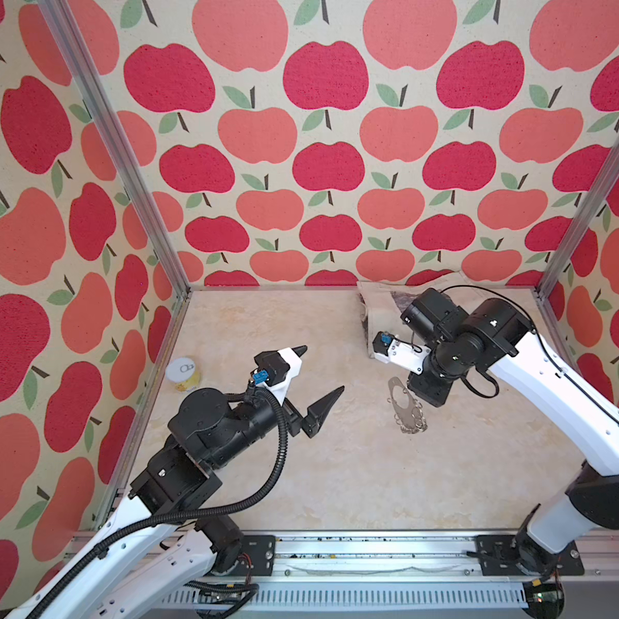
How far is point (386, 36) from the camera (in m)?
0.78
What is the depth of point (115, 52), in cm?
78.6
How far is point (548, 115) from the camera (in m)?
0.88
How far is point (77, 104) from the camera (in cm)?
80.7
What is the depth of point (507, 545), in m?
0.75
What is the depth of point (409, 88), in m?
0.85
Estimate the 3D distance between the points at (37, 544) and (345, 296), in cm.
91.7
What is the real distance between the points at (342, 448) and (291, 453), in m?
0.12
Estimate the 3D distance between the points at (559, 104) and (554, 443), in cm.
78.8
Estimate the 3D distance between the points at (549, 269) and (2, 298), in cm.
134.6
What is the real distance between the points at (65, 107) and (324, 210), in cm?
60.7
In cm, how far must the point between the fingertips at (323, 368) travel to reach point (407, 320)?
15.3
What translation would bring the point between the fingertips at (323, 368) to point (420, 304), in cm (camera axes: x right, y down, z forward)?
14.3, -9.8, -6.1
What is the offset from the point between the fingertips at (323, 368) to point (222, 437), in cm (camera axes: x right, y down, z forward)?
-11.8, 7.0, -13.6
